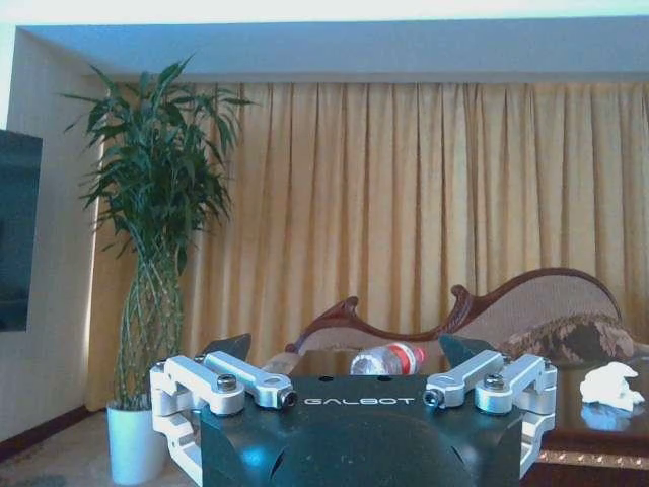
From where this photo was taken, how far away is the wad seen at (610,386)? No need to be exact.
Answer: The wad seen at (610,386) sits about 22 in away.
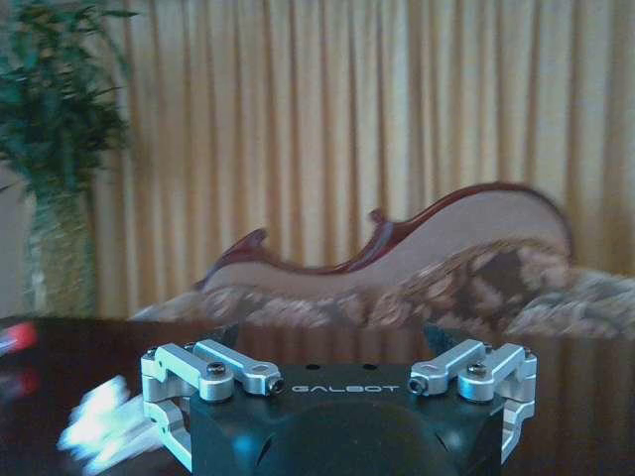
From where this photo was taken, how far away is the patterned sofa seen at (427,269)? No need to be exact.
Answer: The patterned sofa seen at (427,269) sits about 60 in away.
